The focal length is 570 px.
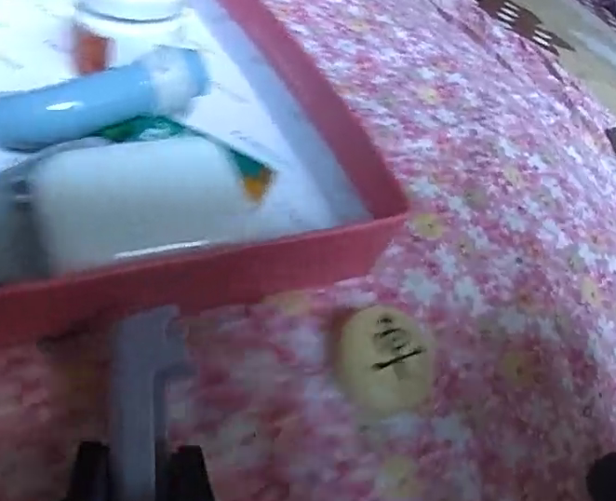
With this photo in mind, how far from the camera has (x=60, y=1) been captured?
22.3 centimetres

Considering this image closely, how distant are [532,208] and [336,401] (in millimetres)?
144

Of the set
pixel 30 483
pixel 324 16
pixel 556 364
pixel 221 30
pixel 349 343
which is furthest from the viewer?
pixel 324 16

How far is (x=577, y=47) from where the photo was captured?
22.28 inches

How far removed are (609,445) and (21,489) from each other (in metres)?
0.194

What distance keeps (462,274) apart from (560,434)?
67mm

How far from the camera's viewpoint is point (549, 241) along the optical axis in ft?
0.758

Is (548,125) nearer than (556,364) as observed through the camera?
No

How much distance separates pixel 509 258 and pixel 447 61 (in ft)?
0.443

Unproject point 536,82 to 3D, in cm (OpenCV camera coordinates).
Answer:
(16.5, -11.6, 36.4)

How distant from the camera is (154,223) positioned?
13.3cm

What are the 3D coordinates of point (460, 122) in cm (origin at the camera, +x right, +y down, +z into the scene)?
(7.7, -6.2, 26.7)

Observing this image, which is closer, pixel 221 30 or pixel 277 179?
pixel 277 179

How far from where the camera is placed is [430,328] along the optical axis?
18.1 cm

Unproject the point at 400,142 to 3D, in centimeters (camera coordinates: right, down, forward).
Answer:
(4.1, -4.6, 23.8)

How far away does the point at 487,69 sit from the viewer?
353 mm

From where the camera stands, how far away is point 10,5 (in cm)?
21.1

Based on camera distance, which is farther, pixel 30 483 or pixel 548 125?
pixel 548 125

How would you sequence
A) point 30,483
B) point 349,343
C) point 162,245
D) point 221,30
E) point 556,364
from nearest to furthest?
point 30,483, point 162,245, point 349,343, point 556,364, point 221,30

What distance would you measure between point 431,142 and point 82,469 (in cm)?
20.2

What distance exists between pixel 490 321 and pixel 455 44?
0.789ft

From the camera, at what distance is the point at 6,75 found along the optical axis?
0.186 metres

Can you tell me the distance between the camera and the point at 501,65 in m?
0.369
